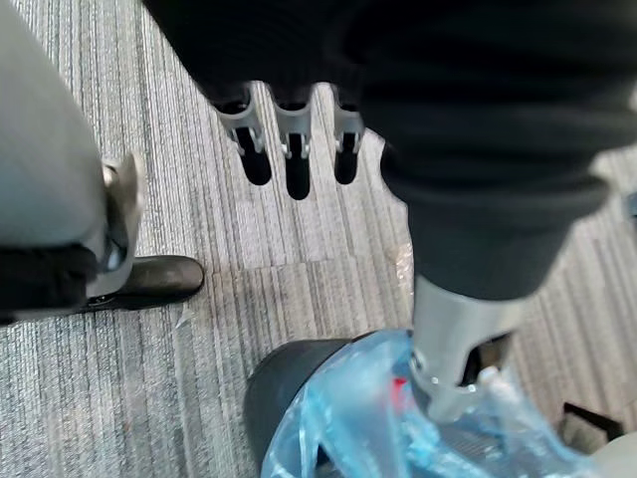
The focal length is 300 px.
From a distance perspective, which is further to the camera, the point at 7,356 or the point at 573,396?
the point at 573,396

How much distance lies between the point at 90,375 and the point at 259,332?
0.662ft

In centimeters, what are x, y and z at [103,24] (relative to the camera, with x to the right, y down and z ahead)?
(-34.1, -33.8, 45.4)

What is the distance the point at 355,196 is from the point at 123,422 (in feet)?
1.517

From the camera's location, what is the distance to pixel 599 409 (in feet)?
2.156

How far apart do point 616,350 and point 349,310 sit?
0.732 meters

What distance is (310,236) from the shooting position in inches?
19.53

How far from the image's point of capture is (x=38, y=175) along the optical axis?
0.328 feet

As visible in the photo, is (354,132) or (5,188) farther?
(354,132)

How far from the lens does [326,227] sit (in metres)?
0.510

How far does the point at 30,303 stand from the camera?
114 mm

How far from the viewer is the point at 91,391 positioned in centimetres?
35.6

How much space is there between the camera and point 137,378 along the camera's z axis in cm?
37.4

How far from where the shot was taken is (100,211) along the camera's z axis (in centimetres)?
15.3

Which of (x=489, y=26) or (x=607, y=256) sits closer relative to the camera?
(x=489, y=26)

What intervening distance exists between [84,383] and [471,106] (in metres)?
0.475

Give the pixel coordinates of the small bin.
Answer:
(284, 389)

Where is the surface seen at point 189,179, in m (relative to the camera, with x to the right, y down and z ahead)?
(-0.206, -0.101, 0.452)
